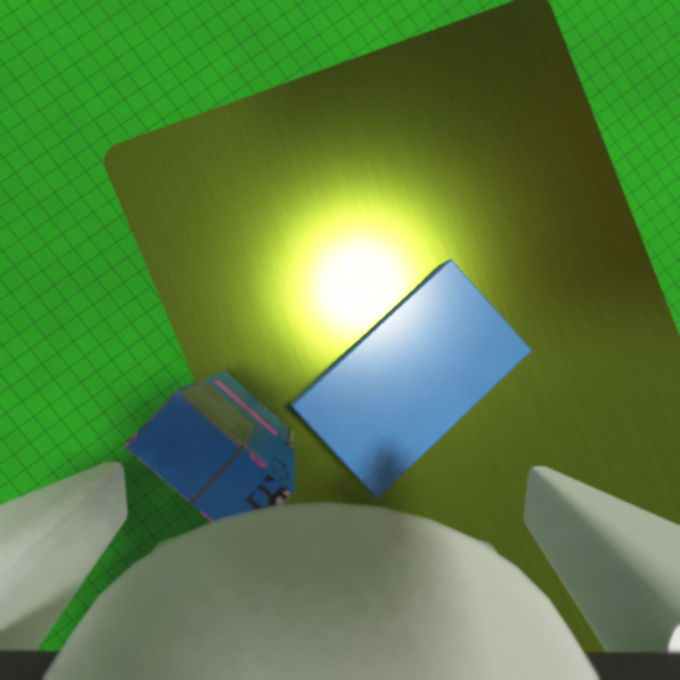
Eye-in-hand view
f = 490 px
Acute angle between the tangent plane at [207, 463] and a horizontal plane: 0°
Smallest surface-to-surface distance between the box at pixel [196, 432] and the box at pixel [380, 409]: 9 mm
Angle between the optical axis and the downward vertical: 5°
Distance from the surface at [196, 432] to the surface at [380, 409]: 98 mm
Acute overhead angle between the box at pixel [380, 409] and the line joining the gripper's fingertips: 43°
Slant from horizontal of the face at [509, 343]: 0°
